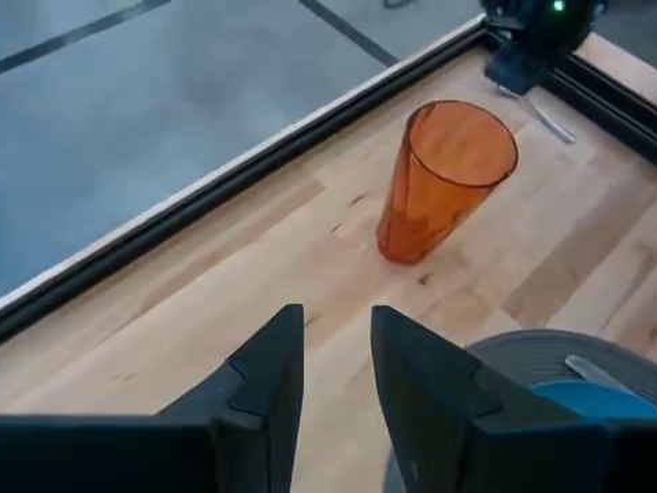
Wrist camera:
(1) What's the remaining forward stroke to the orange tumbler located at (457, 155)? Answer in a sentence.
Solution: The forward distance from the fingertips along the gripper's axis to the orange tumbler located at (457, 155) is 31.7 cm.
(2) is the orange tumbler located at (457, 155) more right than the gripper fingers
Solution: yep
